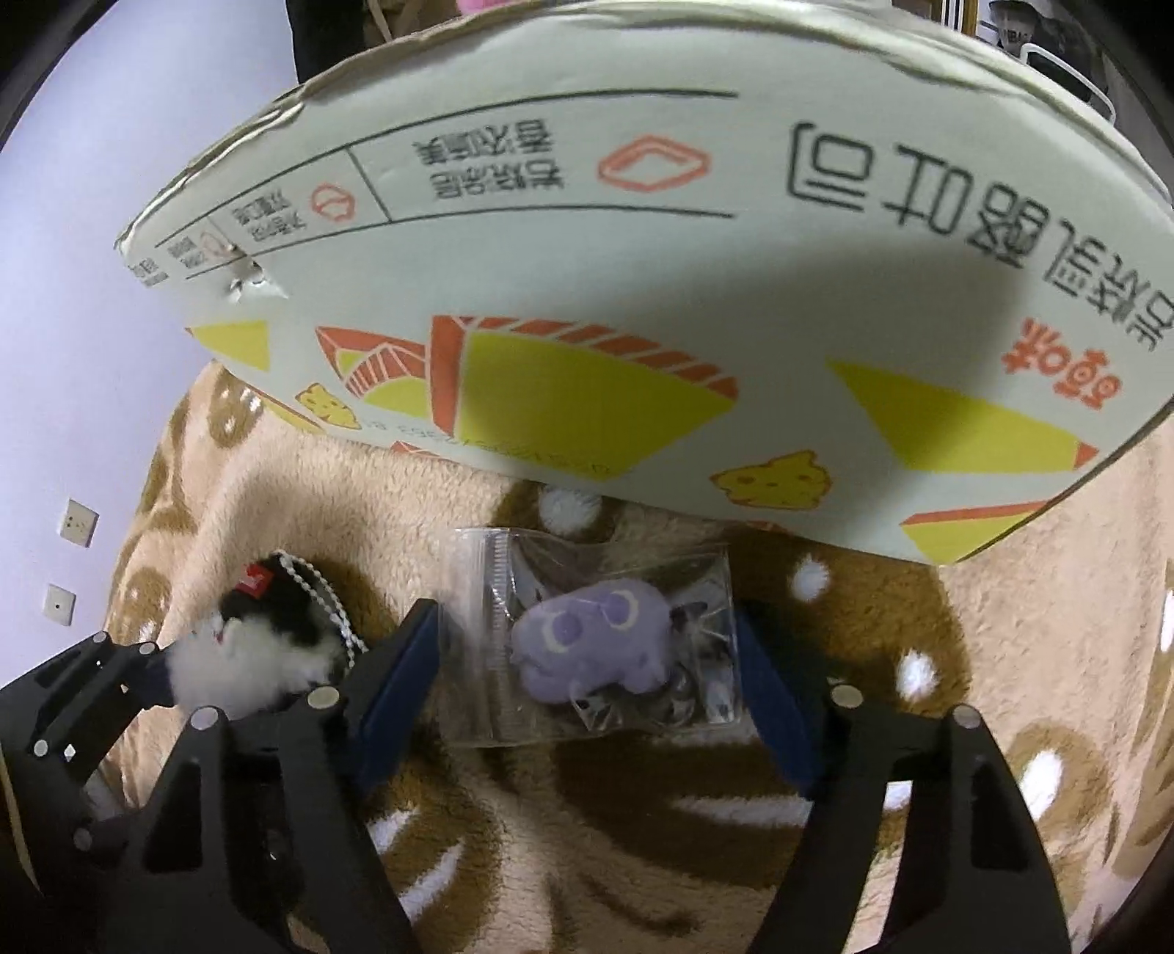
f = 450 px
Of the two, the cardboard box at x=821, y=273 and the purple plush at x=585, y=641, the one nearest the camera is the cardboard box.
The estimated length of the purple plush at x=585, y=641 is 3.9 cm.
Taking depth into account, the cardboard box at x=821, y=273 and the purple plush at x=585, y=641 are 9.2 cm apart.
